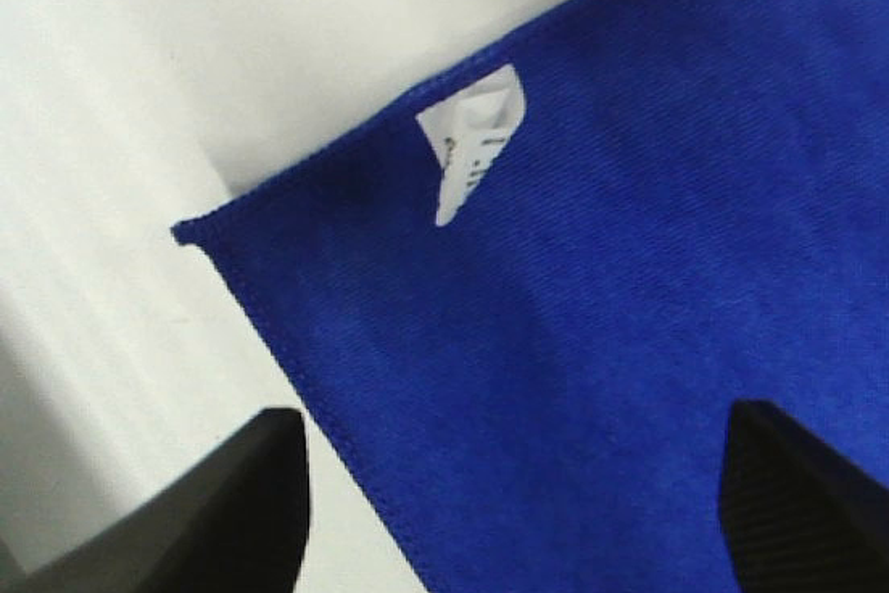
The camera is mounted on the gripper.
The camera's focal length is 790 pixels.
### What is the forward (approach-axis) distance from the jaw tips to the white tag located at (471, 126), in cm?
The axial distance from the jaws to the white tag located at (471, 126) is 8.2 centimeters.

